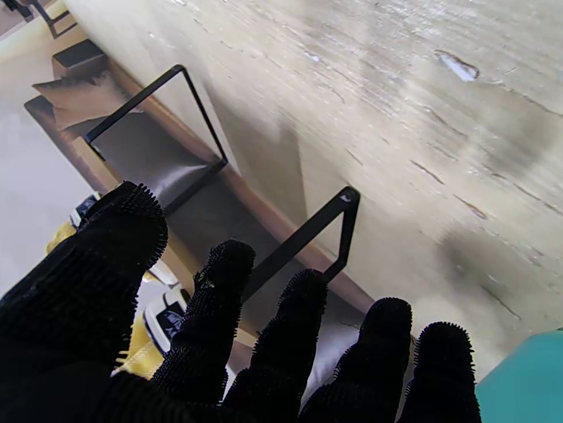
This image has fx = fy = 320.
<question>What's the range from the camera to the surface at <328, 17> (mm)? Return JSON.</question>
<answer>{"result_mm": 171}</answer>
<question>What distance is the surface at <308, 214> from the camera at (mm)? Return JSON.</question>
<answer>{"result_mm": 413}</answer>
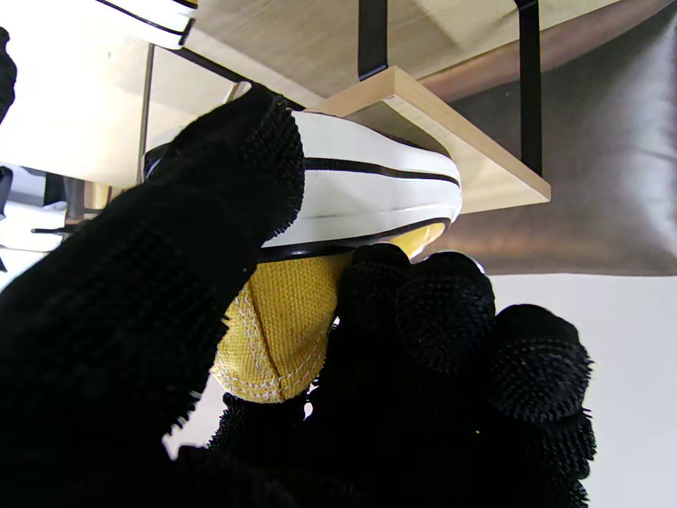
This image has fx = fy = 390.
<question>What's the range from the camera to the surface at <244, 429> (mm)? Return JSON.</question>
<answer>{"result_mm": 118}</answer>
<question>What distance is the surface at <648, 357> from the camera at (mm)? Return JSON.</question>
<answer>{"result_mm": 265}</answer>
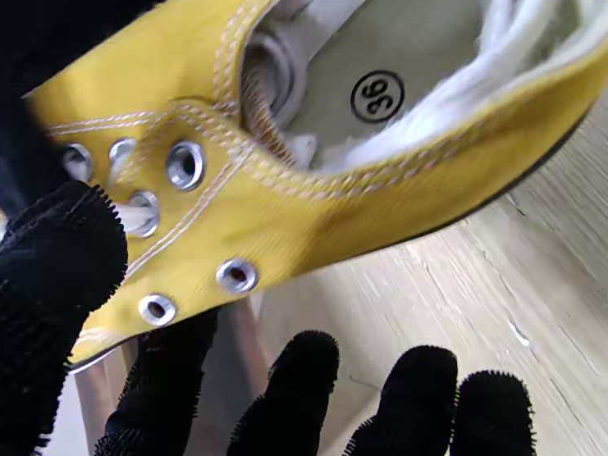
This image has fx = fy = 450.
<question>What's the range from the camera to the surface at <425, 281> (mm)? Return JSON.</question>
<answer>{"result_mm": 223}</answer>
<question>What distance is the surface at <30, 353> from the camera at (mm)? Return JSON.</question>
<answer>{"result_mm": 58}</answer>
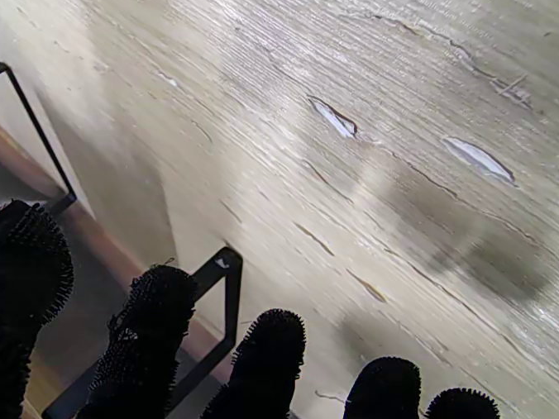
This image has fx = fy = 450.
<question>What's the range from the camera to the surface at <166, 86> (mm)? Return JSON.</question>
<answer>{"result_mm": 209}</answer>
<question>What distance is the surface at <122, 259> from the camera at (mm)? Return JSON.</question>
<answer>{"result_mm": 516}</answer>
